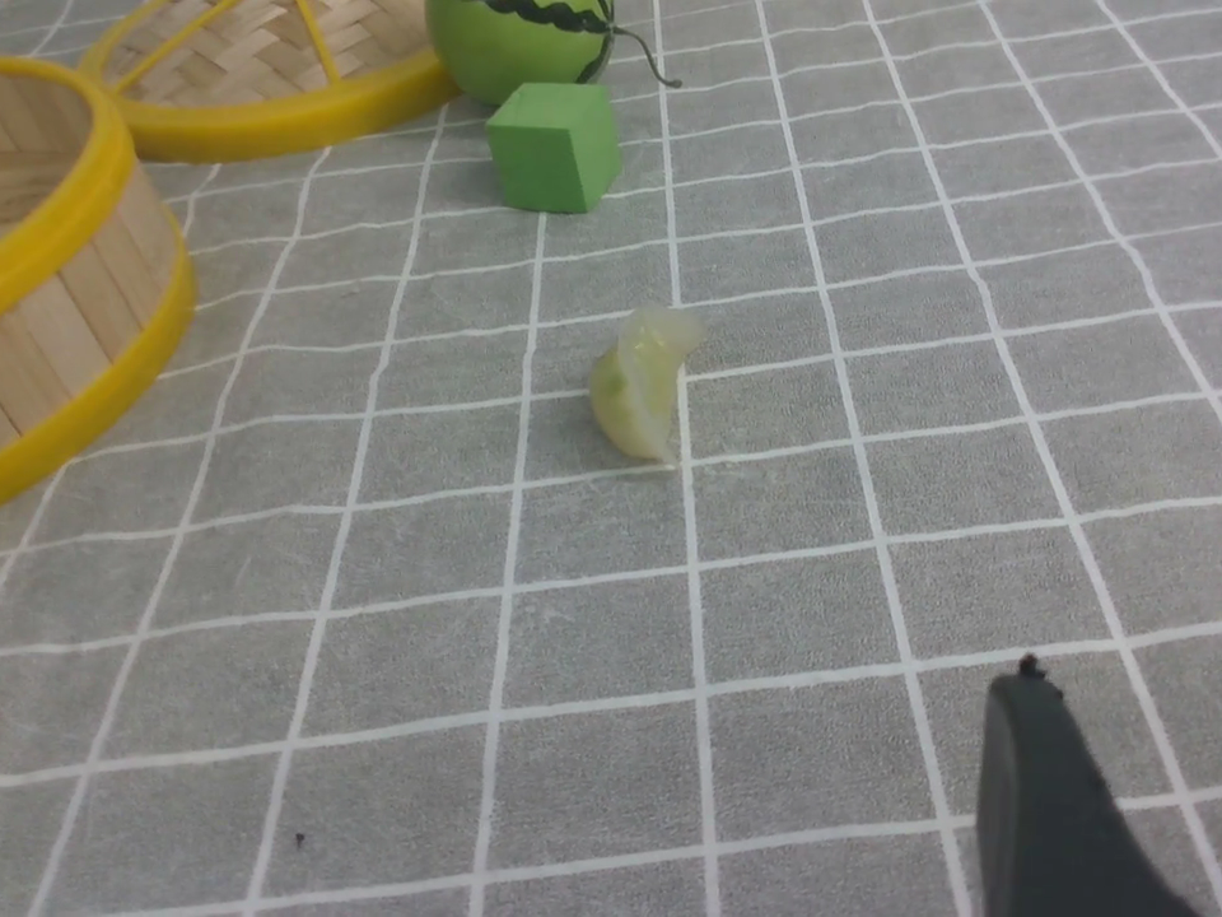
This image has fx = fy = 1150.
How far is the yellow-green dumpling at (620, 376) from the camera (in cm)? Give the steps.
Actual size ≈ 2.7 cm
Edge pixels: (590, 371), (678, 388)
Size in the image = sqrt((678 - 590)^2 + (388 - 371)^2) = 90 px
Depth = focal length * actual size / size in the image = 1150 * 2.7 / 90 = 34.5 cm
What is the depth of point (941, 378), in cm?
34.0
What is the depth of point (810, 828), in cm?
24.2
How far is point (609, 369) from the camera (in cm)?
33.3
